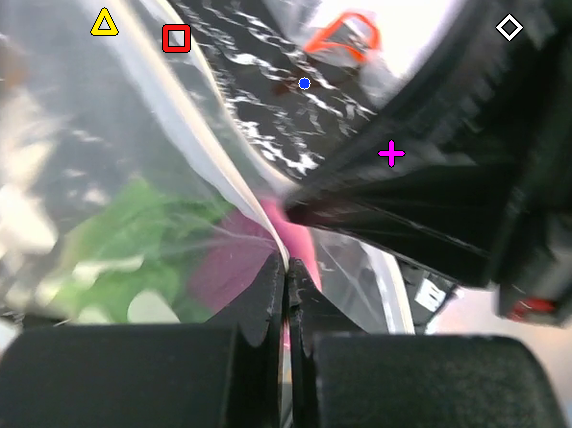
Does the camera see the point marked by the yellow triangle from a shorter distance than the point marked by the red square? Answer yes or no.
Yes
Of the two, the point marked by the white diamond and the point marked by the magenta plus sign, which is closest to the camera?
The point marked by the white diamond
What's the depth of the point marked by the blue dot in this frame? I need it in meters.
0.500 meters
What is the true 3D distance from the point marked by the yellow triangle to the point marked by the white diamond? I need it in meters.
0.378 meters
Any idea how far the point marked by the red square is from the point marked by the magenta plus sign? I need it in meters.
0.411 meters
